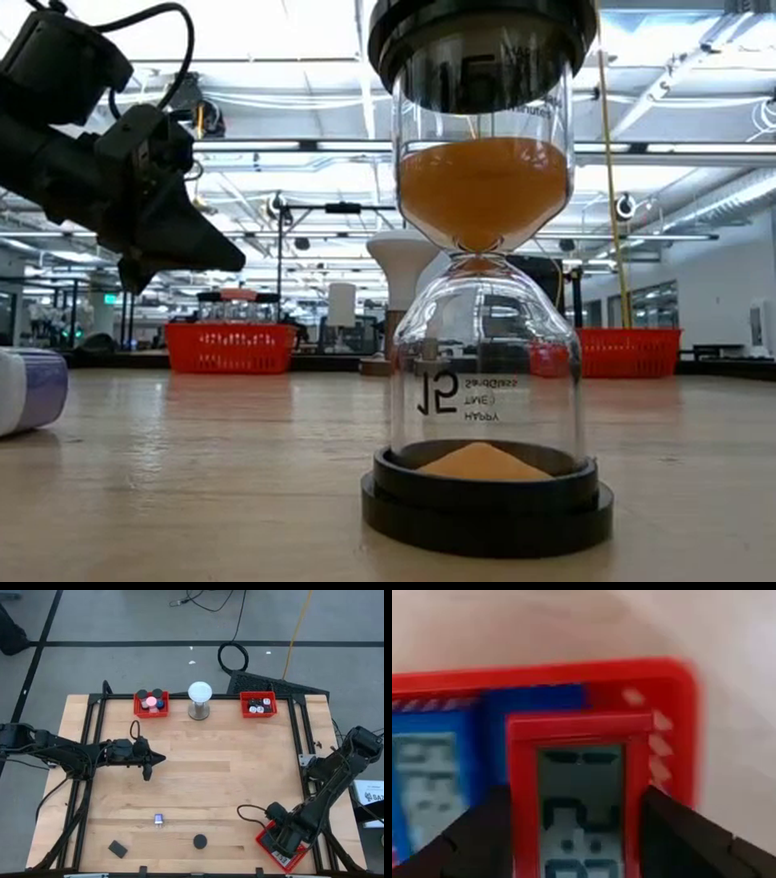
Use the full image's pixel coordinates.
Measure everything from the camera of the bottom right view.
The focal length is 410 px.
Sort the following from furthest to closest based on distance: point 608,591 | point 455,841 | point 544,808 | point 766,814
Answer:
1. point 766,814
2. point 608,591
3. point 544,808
4. point 455,841

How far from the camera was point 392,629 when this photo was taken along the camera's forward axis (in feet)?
0.474

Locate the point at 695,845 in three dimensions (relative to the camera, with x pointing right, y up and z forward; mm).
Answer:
(19, -19, 73)

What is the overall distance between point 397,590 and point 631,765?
4.20 inches

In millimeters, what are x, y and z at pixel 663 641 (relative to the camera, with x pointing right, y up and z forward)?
(27, 32, 148)

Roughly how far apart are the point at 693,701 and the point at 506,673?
0.044m

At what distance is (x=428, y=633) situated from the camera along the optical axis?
145 millimetres

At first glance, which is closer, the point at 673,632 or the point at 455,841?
the point at 455,841

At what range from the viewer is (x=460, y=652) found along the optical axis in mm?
148

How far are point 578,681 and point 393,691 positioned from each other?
0.045m

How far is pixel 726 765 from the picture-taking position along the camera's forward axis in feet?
0.543

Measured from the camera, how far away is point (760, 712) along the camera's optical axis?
158 millimetres

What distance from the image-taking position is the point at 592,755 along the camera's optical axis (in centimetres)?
9.4

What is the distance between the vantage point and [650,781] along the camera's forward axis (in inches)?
4.17

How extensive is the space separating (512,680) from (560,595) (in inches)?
2.34

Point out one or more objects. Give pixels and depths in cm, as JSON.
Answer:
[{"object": "blue timer", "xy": [420, 780], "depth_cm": 11.6}, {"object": "red digital timer", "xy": [577, 835], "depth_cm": 9.6}]

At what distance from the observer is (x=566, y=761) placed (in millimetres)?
94

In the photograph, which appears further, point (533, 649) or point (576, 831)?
point (533, 649)
